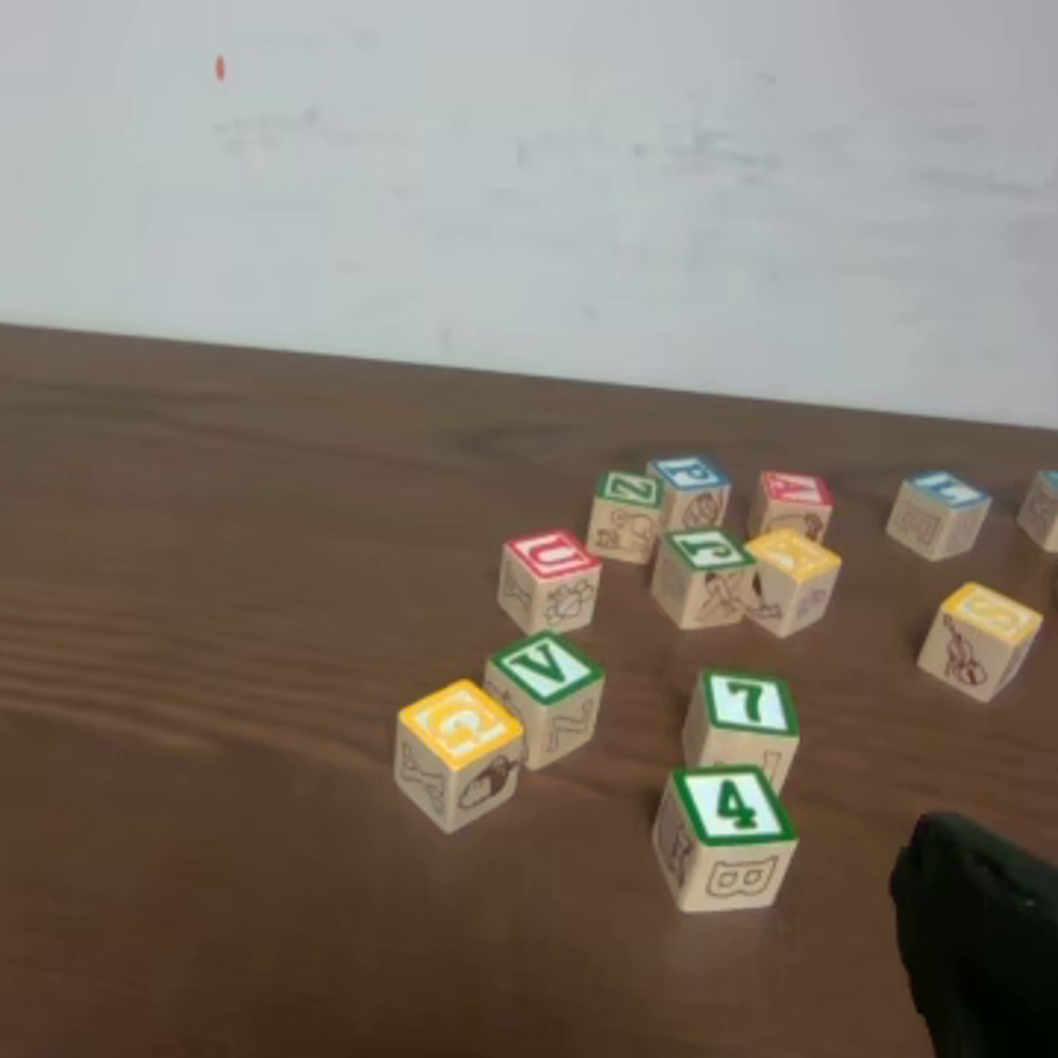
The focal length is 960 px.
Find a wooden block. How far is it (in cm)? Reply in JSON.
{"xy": [721, 833], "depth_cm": 27.1}
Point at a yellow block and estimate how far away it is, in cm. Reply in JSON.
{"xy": [983, 606], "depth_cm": 37.6}
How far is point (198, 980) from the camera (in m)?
0.256
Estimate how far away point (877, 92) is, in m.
0.512
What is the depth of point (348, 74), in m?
0.539
